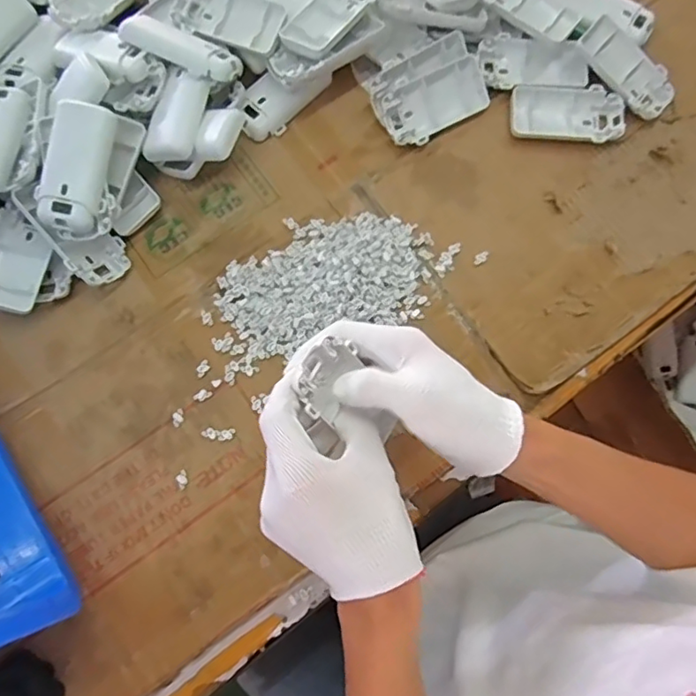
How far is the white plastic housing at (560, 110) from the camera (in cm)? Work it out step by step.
Opposite edges: (510, 114), (624, 114)
Real span ≈ 10.0 cm
Span in pixels = 624 − 510 = 114 px
Focal length ≈ 570 px
Distance = focal length × real span / span in pixels = 570 × 10.0 / 114 = 50.0 cm
